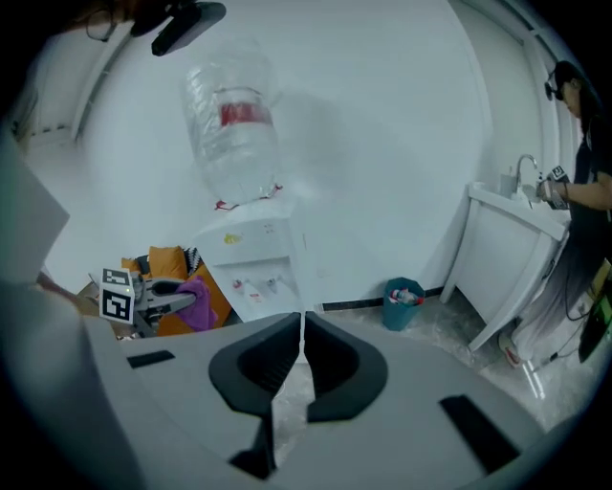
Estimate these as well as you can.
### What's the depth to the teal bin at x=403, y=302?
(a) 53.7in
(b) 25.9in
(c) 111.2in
b

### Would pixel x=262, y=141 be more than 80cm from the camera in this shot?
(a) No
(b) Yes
a

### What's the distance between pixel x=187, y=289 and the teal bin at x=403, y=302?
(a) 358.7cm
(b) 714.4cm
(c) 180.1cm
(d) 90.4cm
d

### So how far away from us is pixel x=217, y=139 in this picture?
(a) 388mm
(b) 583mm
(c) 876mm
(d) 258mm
d

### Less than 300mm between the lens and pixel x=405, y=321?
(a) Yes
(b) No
b

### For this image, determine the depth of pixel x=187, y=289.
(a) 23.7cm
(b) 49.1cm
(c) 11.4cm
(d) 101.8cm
a

